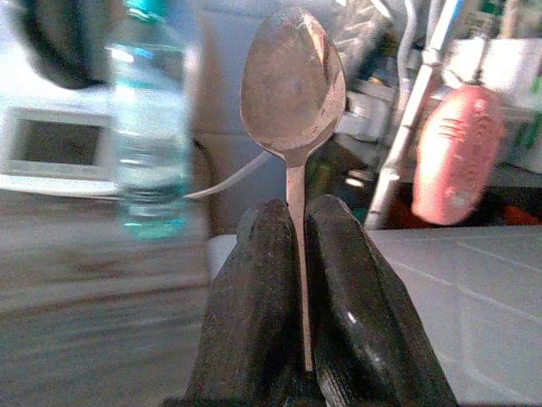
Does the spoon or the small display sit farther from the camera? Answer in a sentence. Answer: The small display lies farther out.
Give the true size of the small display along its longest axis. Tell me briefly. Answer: Somewhere around 8.6 cm.
